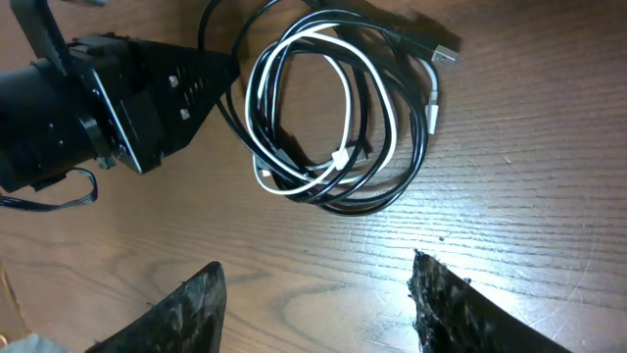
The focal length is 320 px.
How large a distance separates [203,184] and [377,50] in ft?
0.683

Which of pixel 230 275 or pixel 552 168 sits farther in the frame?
pixel 230 275

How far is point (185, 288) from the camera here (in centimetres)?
7.6

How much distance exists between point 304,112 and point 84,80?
0.136 meters

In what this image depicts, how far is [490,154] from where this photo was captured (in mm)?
186

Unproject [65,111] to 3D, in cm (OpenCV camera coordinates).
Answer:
(-12.7, -3.3, 16.3)

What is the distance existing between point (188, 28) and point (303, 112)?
13.2cm

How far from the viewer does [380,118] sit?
0.697 ft

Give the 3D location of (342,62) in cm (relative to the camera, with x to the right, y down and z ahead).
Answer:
(2.1, -7.5, 21.2)

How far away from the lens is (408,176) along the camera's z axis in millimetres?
207

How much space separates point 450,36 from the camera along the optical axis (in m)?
0.181

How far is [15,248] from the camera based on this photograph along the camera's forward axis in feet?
2.141

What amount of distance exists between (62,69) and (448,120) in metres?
0.216

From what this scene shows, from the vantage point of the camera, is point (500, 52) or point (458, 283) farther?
point (500, 52)

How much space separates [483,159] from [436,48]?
7.1 centimetres

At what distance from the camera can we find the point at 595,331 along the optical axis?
18.3 centimetres

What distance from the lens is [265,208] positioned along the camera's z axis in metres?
0.284

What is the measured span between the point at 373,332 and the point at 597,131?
20.5cm

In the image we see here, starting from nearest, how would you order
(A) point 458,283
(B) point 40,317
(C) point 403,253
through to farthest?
1. (A) point 458,283
2. (C) point 403,253
3. (B) point 40,317

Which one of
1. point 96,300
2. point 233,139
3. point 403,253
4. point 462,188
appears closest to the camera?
point 462,188

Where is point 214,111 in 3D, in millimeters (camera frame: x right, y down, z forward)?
(-86, -57, 283)

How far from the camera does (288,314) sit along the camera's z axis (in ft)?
1.002

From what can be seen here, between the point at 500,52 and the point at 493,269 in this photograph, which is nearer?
the point at 500,52
